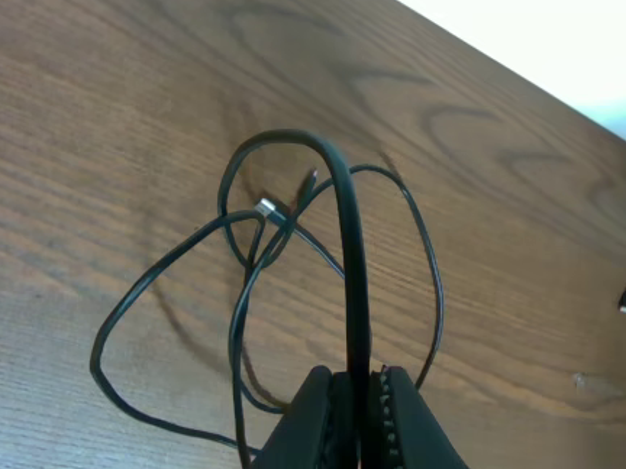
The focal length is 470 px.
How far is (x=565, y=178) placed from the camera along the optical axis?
0.516m

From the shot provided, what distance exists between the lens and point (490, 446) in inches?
17.35

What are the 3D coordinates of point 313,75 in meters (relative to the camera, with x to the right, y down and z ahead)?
(0.002, -0.141, 0.418)

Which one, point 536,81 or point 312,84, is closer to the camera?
point 312,84

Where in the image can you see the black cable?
(352, 256)

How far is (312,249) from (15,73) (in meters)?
0.245

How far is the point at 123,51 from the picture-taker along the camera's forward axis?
36.6 cm

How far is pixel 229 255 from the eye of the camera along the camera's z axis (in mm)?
376

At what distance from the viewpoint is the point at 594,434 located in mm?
489

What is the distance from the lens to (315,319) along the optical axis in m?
0.395

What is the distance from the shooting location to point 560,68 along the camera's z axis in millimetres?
479

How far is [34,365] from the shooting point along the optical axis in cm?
32.6

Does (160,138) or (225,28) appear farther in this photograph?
(225,28)

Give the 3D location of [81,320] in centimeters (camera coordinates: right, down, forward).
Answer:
(-15.6, 5.9, 33.8)

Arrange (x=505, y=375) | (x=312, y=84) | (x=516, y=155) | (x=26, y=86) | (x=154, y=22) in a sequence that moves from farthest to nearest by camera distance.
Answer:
(x=516, y=155) > (x=505, y=375) > (x=312, y=84) > (x=154, y=22) > (x=26, y=86)

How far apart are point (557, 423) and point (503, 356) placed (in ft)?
0.332

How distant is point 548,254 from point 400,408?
0.487 m

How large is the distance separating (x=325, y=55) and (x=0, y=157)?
261 millimetres
